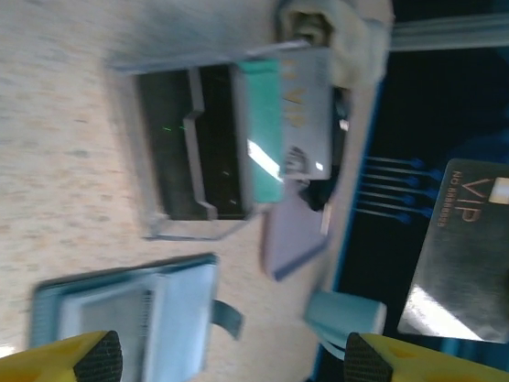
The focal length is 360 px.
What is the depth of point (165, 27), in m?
0.212
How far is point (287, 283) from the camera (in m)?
0.468
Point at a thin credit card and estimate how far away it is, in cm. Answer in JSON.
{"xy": [460, 300], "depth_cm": 16.8}
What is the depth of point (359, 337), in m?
0.085
